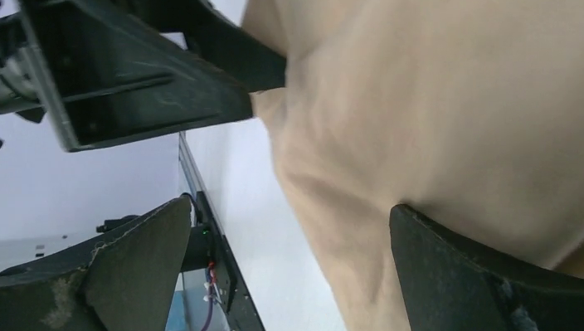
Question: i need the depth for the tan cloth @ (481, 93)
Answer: 4.6 in

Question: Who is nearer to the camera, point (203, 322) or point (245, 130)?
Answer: point (245, 130)

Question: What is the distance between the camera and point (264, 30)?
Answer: 9.9 in

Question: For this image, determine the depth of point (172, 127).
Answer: 6.6 in

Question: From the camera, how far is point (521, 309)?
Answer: 2.5 in

